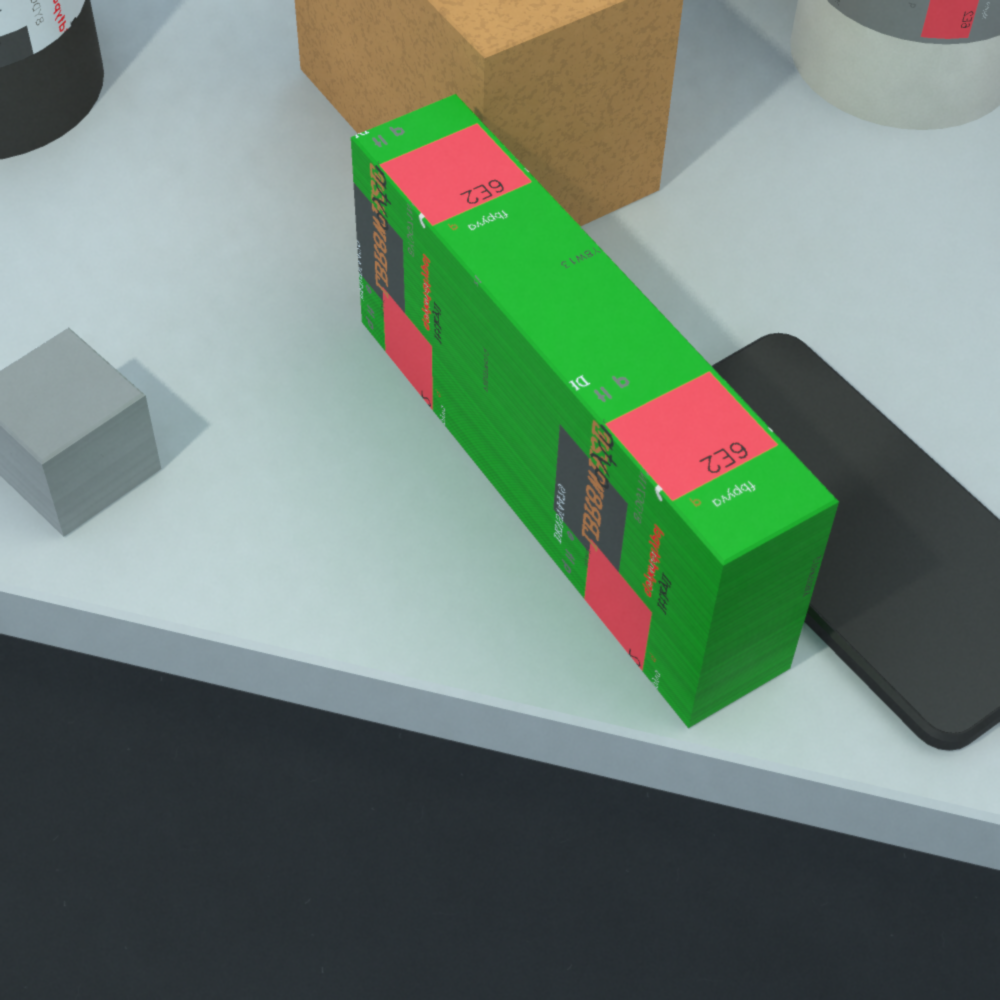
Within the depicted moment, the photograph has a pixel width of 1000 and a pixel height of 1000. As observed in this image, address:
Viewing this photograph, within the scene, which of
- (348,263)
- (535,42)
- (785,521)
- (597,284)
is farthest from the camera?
(348,263)

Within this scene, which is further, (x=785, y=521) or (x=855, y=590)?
(x=855, y=590)

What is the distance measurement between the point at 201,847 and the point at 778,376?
739 mm

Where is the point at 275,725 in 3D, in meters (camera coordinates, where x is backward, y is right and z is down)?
(-1.260, -0.158, 0.159)

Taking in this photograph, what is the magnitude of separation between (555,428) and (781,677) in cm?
10.1

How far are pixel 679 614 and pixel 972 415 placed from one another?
159 millimetres

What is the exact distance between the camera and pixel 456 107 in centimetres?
54.4

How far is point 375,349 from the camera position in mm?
596

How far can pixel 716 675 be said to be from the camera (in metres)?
0.49

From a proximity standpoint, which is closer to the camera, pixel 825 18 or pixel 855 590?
pixel 855 590

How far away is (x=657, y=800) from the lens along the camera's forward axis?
4.039 feet

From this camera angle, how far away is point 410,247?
1.751ft

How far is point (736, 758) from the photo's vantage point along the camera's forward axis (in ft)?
1.67

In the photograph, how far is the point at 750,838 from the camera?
121.5 centimetres

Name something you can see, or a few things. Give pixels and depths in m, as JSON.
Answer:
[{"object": "phone", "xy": [888, 547], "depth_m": 0.542}]

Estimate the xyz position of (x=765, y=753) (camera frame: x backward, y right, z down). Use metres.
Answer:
(-0.508, 0.076, 0.072)

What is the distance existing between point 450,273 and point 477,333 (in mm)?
19

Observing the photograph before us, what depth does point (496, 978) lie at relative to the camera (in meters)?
1.15
